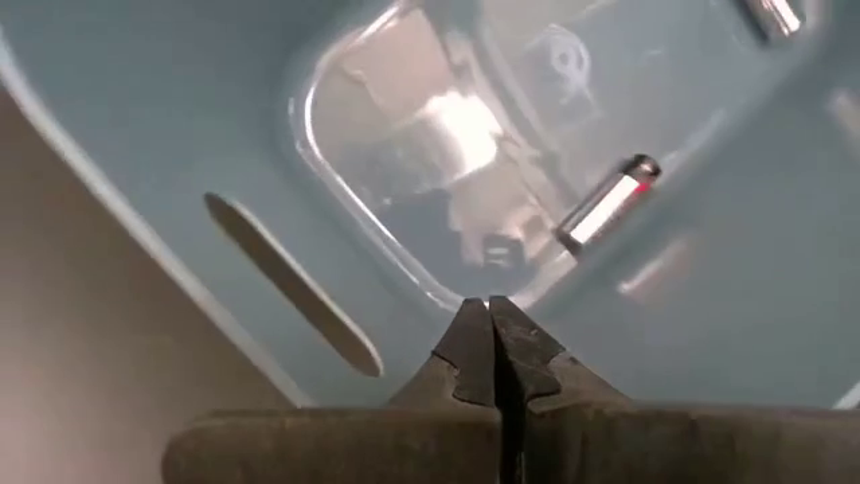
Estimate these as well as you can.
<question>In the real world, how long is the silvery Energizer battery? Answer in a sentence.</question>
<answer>My estimate is 6.0 cm.</answer>
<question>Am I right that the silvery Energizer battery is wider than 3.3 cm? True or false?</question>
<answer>False.</answer>
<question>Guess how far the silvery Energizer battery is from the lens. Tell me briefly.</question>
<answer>Looks like 20.8 cm.</answer>
